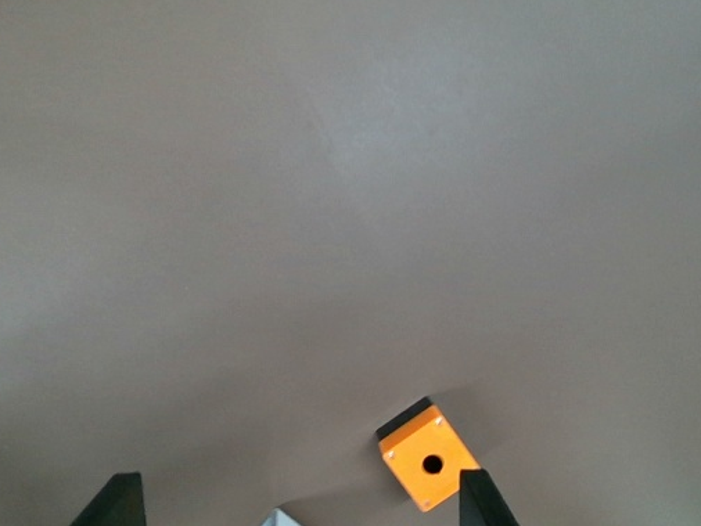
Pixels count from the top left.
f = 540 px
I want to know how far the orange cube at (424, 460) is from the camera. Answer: 54 centimeters
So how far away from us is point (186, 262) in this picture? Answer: 56 centimeters
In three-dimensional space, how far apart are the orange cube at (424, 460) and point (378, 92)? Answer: 38 centimeters
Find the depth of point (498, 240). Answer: 58 centimeters
